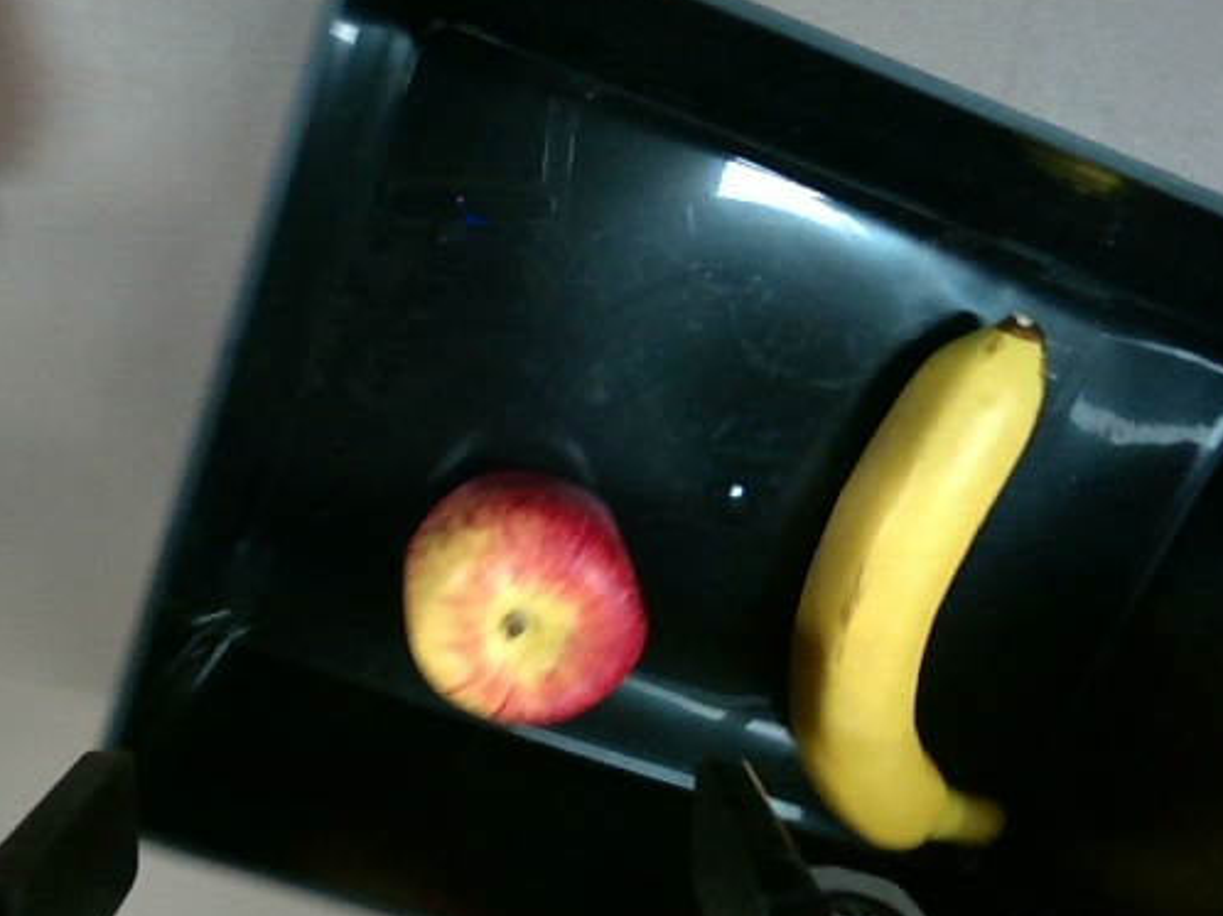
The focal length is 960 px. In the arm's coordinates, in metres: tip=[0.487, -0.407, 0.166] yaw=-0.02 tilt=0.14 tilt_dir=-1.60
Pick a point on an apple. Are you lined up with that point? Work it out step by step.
Apple: pixel (524, 610)
Where the gripper would land: (437, 588)
Offset right in the image ≈ 0.024 m
Offset up in the image ≈ -0.006 m
Image right, in the arm's axes = (cos(yaw), sin(yaw)) = (cos(-0.02), sin(-0.02)) = (1.000, -0.020)
Image up, in the arm's axes = (-sin(yaw), cos(yaw)) = (0.020, 1.000)
Move = offset right × image right + offset up × image up = 0.024 × (1.000, -0.020) + (-0.006) × (0.020, 1.000) = (0.024, -0.006) m
New position = tip + move = (0.487, -0.407) + (0.024, -0.006) = (0.511, -0.413) m
Distance to move = √(0.024² + (-0.006)²) = 0.025 m
Lined up (within 0.02 m)? 0.025 ≥ 0.02, so no
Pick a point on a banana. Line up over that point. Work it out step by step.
Banana: pixel (934, 472)
Where the gripper would land: (437, 588)
Offset right in the image ≈ 0.149 m
Offset up in the image ≈ 0.024 m
Image right, in the arm's axes = (cos(yaw), sin(yaw)) = (cos(-0.02), sin(-0.02)) = (1.000, -0.020)
Image up, in the arm's axes = (-sin(yaw), cos(yaw)) = (0.020, 1.000)
Move = offset right × image right + offset up × image up = 0.149 × (1.000, -0.020) + 0.024 × (0.020, 1.000) = (0.149, 0.021) m
New position = tip + move = (0.487, -0.407) + (0.149, 0.021) = (0.636, -0.386) m
Distance to move = √(0.149² + 0.021²) = 0.150 m
Lined up to begin with (within 0.02 m)? 0.150 ≥ 0.02, so no
